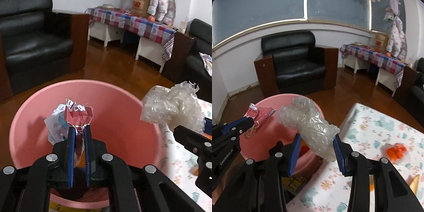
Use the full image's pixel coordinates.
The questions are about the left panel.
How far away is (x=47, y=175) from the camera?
64 millimetres

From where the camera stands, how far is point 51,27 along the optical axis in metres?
1.074

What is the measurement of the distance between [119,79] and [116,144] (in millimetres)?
1051

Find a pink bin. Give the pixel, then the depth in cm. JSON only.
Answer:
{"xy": [112, 103], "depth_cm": 29.0}

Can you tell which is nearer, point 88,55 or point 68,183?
point 68,183

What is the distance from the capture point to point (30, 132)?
21.0 cm

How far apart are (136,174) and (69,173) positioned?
0.040 metres

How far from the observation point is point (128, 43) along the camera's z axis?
2148 mm

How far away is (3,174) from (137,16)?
1884 millimetres

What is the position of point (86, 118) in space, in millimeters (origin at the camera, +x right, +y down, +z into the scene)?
(-19, 12, 137)

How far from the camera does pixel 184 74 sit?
4.233 feet

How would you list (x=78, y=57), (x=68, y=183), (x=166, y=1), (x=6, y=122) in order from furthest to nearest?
1. (x=166, y=1)
2. (x=78, y=57)
3. (x=6, y=122)
4. (x=68, y=183)

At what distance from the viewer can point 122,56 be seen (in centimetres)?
173.5

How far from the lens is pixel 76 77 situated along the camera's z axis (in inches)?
47.95

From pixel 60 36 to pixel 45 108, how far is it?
0.998m

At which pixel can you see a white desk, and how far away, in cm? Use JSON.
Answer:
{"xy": [135, 21], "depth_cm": 140.0}

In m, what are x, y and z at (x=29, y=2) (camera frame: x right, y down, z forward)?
(-0.690, -0.998, 0.920)

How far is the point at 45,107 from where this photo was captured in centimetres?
24.8

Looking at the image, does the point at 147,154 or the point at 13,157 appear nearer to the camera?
the point at 13,157

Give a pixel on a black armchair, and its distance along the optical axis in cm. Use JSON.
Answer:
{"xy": [33, 35], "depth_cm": 97.0}
